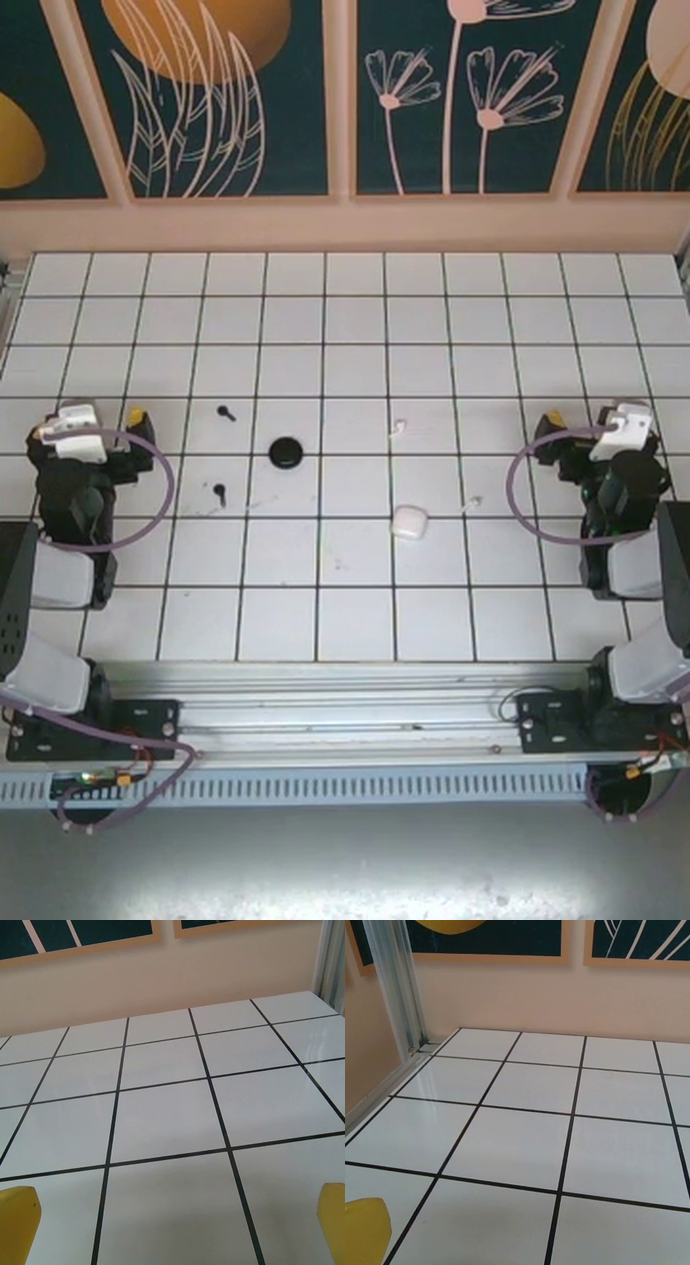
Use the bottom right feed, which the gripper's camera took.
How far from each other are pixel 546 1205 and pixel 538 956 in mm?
344

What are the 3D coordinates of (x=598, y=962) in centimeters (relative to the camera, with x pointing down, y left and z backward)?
(-17.6, -11.0, -43.4)

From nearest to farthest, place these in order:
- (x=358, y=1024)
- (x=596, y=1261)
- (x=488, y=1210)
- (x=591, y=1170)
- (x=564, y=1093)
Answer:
(x=596, y=1261) < (x=488, y=1210) < (x=591, y=1170) < (x=564, y=1093) < (x=358, y=1024)

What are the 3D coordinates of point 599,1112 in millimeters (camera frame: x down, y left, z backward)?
(21, -85, -328)

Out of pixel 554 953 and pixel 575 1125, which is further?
pixel 554 953

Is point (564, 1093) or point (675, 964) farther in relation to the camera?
point (675, 964)

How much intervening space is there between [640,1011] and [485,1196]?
34.7 centimetres

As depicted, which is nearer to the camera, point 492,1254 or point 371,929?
point 492,1254

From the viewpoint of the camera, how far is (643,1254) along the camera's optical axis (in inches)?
7.89

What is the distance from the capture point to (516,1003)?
0.493 m

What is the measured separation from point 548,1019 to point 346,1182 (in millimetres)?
343

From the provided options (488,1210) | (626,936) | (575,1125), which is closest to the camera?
(488,1210)

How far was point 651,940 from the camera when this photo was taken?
40.4cm

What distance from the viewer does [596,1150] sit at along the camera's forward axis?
282 mm

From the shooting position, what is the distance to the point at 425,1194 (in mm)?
255

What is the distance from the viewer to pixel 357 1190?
262 millimetres

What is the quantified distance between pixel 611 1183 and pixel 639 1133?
70mm

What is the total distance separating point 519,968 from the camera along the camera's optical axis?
46.5 cm

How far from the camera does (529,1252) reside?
20.8cm

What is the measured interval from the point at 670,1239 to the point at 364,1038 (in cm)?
42.7

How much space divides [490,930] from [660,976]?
0.237m

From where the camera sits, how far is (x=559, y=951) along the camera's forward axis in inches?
17.30

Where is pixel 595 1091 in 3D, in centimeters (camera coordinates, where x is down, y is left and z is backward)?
(-0.1, -8.8, -36.1)
